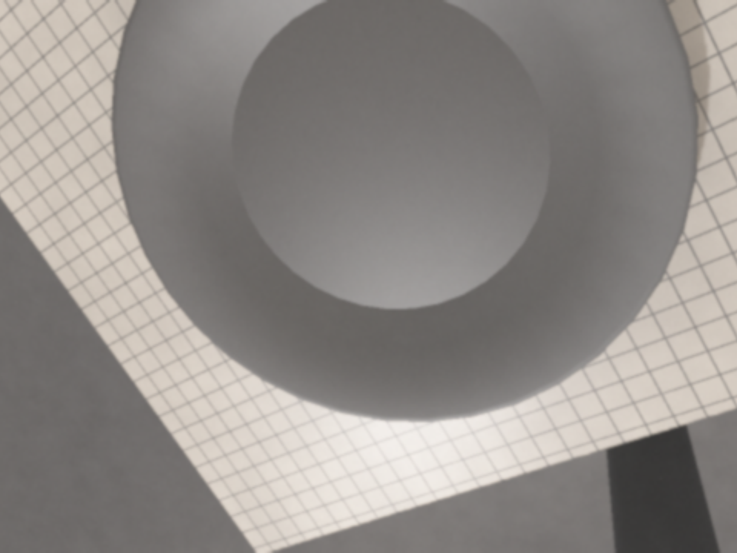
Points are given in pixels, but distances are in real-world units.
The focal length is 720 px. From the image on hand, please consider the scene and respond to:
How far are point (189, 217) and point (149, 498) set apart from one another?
3.961ft

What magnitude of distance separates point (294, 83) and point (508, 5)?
10.3 cm

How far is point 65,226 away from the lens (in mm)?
411

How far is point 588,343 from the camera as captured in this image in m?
0.339

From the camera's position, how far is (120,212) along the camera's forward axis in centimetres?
39.8

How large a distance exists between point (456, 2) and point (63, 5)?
19.8 centimetres

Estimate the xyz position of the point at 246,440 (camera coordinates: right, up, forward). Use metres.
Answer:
(-0.075, -0.100, 0.440)

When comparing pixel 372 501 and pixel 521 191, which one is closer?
pixel 521 191

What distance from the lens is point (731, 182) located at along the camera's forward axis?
1.045 feet

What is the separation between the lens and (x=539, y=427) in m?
0.388

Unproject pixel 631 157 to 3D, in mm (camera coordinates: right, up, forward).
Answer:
(110, 50, 309)

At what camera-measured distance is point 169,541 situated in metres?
1.462

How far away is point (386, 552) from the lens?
1.330 m

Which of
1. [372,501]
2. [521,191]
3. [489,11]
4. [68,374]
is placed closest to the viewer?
[489,11]

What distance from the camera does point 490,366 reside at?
36.2cm

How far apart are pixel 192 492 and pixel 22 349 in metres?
0.429

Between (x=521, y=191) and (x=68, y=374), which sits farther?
(x=68, y=374)

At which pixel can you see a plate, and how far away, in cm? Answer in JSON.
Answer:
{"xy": [407, 186], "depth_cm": 34.9}
